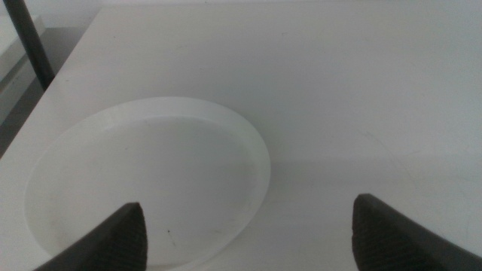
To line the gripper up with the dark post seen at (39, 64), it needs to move 23.6 centimetres to the left.
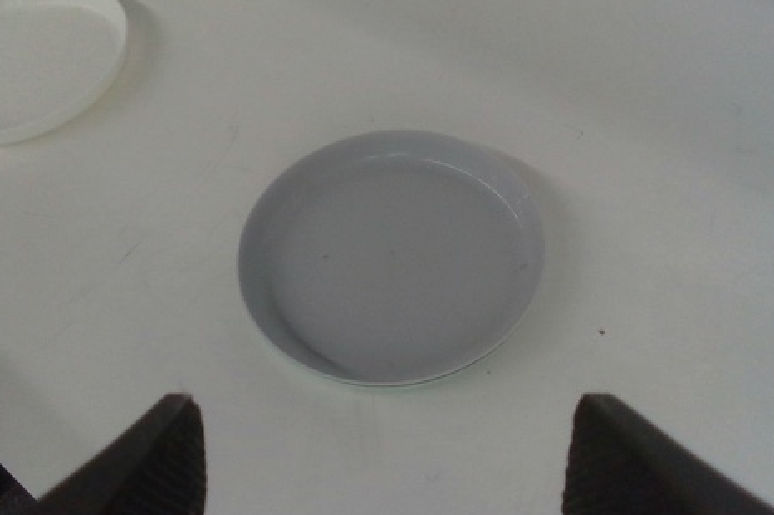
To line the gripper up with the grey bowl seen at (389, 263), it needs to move 1.9 centimetres to the right.
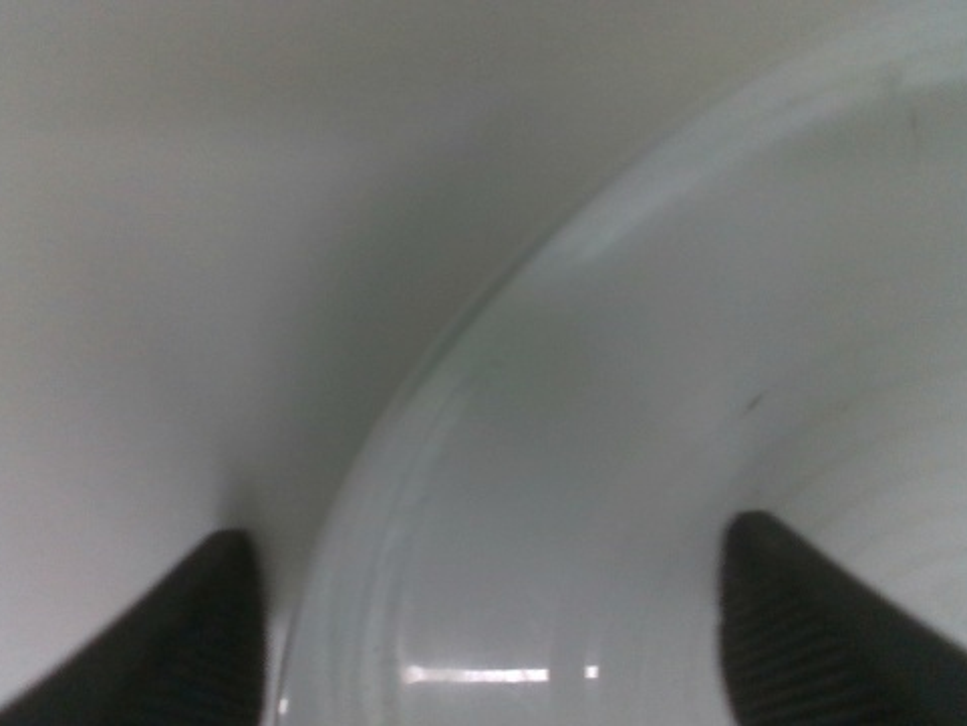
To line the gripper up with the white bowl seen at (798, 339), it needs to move 4.0 centimetres to the right.
